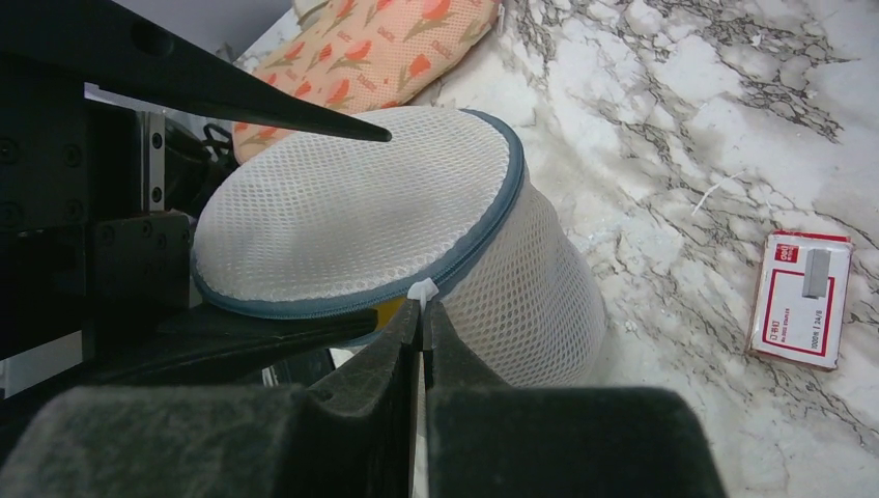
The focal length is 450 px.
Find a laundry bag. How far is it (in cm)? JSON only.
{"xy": [343, 218], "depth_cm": 18.5}
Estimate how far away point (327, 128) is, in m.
0.151
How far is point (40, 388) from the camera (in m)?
0.108
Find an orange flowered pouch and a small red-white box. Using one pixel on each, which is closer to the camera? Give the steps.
Orange flowered pouch: pixel (379, 46), depth ≈ 41.3 cm
Small red-white box: pixel (795, 331), depth ≈ 23.3 cm
Depths: 23.3 < 41.3
Closer: small red-white box
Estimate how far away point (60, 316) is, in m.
0.129
